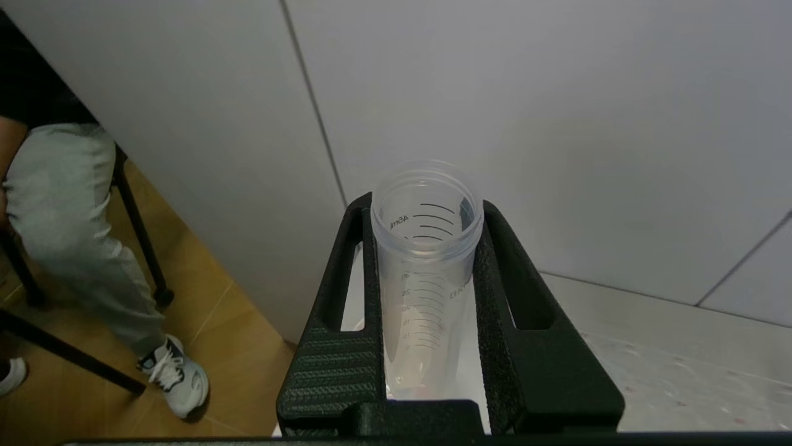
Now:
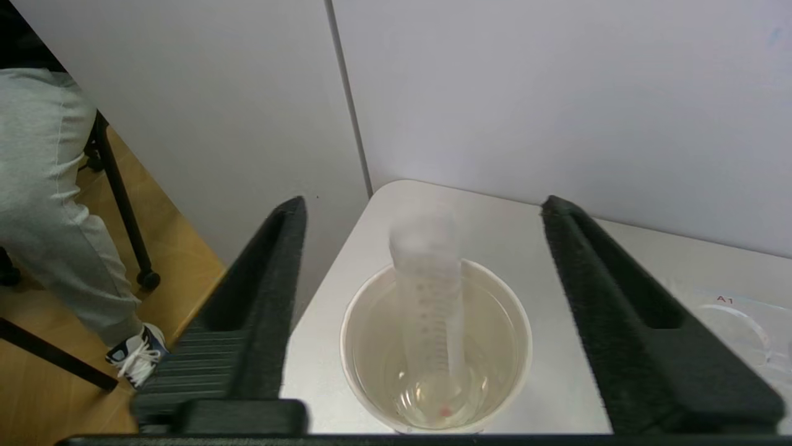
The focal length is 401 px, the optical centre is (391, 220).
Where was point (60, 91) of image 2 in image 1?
[88, 141]
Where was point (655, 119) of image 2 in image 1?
[518, 219]
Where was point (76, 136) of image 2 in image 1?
[104, 179]
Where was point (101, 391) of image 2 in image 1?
[132, 395]
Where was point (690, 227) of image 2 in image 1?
[553, 273]
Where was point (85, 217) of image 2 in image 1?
[120, 250]
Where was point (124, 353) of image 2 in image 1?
[153, 361]
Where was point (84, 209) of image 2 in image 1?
[118, 243]
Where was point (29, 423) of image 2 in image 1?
[72, 425]
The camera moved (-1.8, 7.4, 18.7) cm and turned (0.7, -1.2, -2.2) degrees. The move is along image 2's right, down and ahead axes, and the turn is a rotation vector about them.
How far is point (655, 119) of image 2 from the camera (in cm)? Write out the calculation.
Match in image 1: (518, 219)
Lens distortion: small
Corrected for the turn = (518, 219) rotated by (-0.7, 1.2, 2.2) degrees = (527, 229)
Shift in x = 527 − 655 = -128 px
Pixels from centre = 527 − 391 = 136 px
Depth = (focal length × move right − pixels from centre × move ahead) ÷ shift = (401 × (-1.8) − 136 × 18.7) ÷ (-128) = (-721.8 − 2543.2) ÷ (-128) = -3265 ÷ (-128) = 25.5 cm
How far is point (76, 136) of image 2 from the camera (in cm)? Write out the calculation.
Match in image 1: (104, 179)
Lens distortion: small
Corrected for the turn = (104, 179) rotated by (-0.7, 1.2, 2.2) degrees = (119, 174)
Shift in x = 119 − 76 = 43 px
Pixels from centre = 119 − 391 = -272 px
Depth = (focal length × move right − pixels from centre × move ahead) ÷ shift = (401 × (-1.8) − (-272) × 18.7) ÷ 43 = (-721.8 − (-5086.4)) ÷ 43 = 4364.6 ÷ 43 = 101.5 cm
